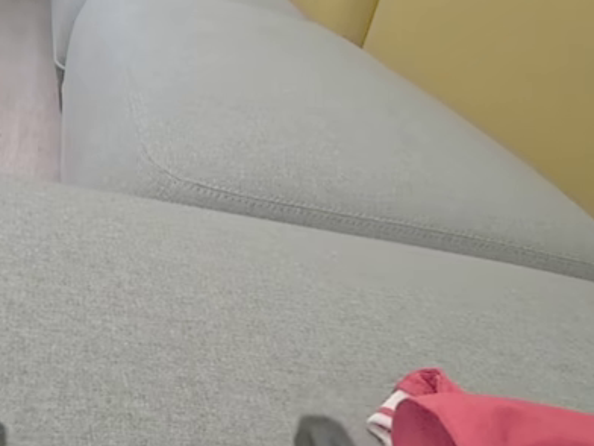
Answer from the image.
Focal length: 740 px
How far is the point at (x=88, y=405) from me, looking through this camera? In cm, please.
24.9 centimetres
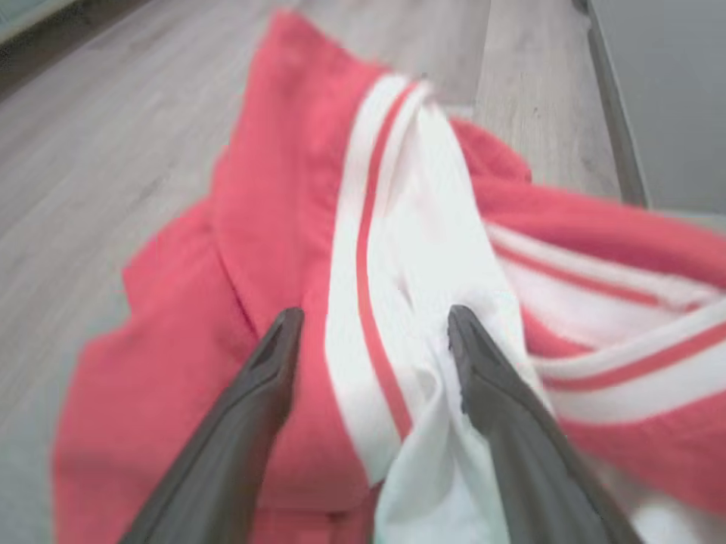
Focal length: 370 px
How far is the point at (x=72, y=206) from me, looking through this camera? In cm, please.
85.4 centimetres
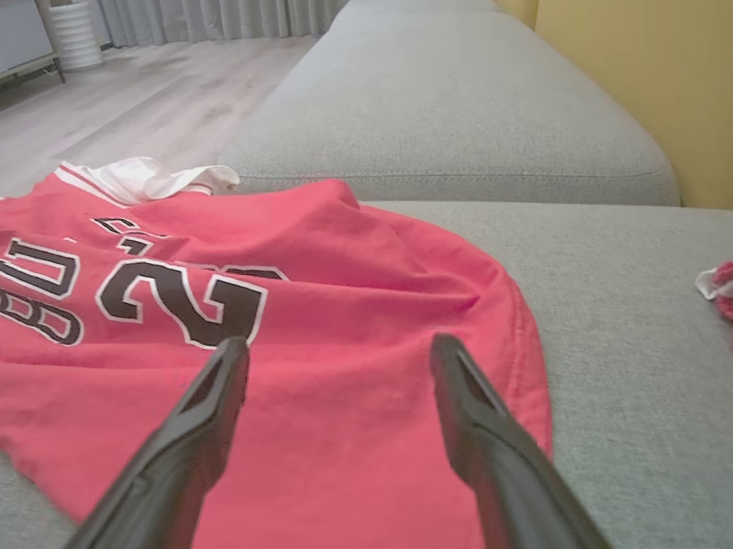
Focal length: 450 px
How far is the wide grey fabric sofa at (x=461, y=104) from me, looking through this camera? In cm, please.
59.2 centimetres
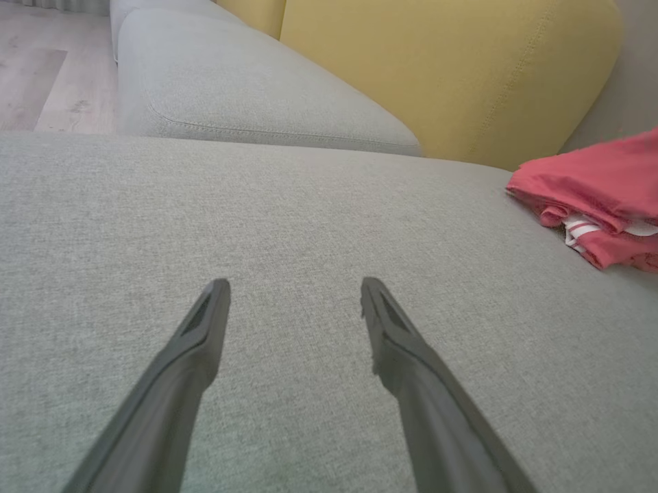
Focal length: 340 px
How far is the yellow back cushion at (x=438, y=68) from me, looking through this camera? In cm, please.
73.8 centimetres
